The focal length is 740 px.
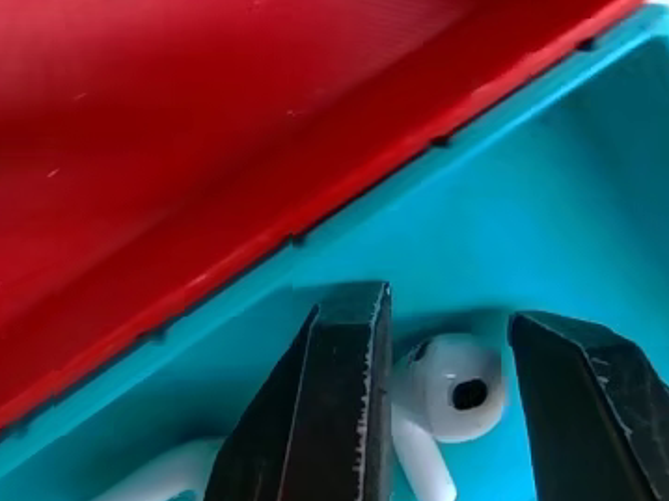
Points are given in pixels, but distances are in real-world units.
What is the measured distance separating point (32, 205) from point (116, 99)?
0.056ft

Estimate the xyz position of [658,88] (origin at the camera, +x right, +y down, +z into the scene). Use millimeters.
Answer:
(33, -16, 72)

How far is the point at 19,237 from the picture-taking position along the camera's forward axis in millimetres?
95

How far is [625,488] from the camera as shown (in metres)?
0.06

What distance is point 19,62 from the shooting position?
88mm

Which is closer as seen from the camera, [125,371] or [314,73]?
[125,371]

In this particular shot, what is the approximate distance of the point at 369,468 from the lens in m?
0.06

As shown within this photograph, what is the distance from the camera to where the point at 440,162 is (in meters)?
0.07

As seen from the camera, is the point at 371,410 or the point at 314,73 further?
the point at 314,73

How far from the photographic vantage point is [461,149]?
0.07m

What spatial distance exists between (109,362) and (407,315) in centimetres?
4.5

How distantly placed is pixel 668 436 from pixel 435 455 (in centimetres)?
4.7

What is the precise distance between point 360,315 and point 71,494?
2.10 inches

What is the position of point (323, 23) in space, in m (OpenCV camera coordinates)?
(-0.001, -0.028, 0.091)

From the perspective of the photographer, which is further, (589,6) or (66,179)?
(66,179)

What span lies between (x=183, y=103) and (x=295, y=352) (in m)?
0.04

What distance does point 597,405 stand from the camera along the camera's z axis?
0.07 meters

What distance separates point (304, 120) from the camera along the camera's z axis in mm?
94

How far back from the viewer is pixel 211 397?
0.10 metres

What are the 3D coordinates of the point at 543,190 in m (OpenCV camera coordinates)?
(0.029, -0.008, 0.098)

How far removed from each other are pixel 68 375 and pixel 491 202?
0.06 m
